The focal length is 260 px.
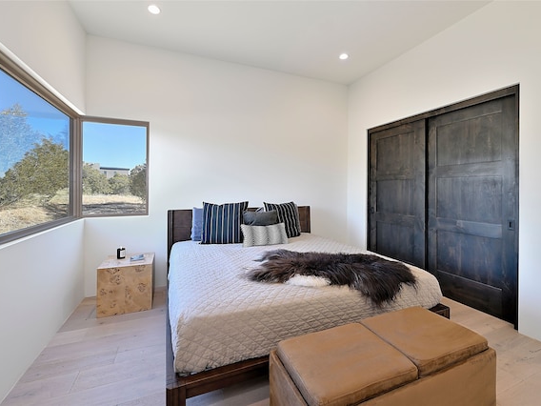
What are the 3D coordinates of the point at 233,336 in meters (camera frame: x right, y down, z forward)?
(-0.19, 0.70, 1.33)

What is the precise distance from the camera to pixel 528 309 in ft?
7.08

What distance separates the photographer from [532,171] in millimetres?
2139

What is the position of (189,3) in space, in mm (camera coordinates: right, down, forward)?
(-750, -1832, 2345)

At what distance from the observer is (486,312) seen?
8.29 feet

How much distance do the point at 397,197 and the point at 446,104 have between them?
1.23 m

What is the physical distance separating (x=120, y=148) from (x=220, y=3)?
190 cm

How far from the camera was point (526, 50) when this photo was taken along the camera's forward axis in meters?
2.16

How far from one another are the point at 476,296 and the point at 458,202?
97cm

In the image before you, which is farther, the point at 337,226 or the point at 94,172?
the point at 337,226

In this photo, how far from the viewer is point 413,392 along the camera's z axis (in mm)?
1054

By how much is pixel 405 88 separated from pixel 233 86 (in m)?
2.22

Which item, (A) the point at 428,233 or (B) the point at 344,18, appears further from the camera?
(A) the point at 428,233

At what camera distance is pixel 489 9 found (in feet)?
7.86

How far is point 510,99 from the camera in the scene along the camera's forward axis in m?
2.33

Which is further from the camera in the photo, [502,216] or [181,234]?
[181,234]

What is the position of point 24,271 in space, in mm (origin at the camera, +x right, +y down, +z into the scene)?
(-1633, 452, 1686)

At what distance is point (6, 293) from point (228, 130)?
8.66 feet

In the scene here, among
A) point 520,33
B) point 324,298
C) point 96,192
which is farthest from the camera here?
point 96,192

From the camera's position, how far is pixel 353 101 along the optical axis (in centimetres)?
411

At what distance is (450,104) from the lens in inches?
109

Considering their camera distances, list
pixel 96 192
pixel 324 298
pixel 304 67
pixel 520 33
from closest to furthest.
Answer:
1. pixel 324 298
2. pixel 520 33
3. pixel 96 192
4. pixel 304 67

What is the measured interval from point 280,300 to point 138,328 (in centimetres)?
150
